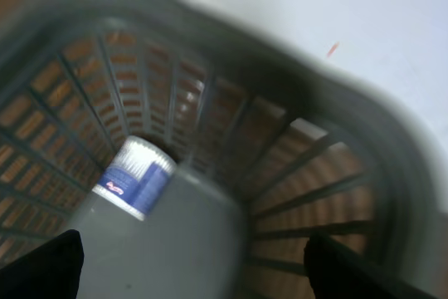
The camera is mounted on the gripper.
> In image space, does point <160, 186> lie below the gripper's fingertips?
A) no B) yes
A
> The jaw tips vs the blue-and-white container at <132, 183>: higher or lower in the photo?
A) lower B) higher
A
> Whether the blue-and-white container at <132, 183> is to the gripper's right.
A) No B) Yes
A
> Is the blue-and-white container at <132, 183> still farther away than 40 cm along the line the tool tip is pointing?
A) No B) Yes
A
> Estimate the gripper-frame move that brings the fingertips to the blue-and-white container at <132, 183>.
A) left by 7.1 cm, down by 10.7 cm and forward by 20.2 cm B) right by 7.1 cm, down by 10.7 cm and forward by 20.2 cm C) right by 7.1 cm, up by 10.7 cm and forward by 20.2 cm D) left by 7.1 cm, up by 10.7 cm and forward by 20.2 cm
A
